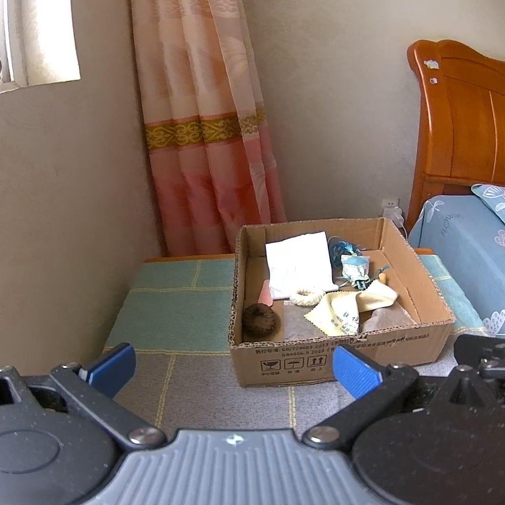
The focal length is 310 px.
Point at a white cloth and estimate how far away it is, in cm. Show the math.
Location: (297, 262)
Edges: (269, 270), (330, 261)
Apparent size = √((330 - 269)² + (270 - 261)²) = 62 px
Physical size ≈ 9.1 cm
Depth = focal length · physical size / apparent size = 310 · 9.1 / 62 = 45.5 cm
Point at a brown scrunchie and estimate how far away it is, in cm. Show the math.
Location: (259, 317)
Edges: (252, 335), (266, 305)
Apparent size = √((266 - 252)² + (335 - 305)²) = 33 px
Physical size ≈ 4.3 cm
Depth = focal length · physical size / apparent size = 310 · 4.3 / 33 = 40.4 cm
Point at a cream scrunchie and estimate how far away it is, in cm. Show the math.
Location: (302, 297)
Edges: (289, 297), (323, 297)
Apparent size = 323 - 289 = 34 px
Physical size ≈ 4.2 cm
Depth = focal length · physical size / apparent size = 310 · 4.2 / 34 = 38.3 cm
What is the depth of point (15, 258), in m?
0.258
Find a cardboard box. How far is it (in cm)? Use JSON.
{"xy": [259, 363], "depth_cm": 29.8}
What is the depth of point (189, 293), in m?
0.470
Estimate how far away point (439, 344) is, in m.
0.283
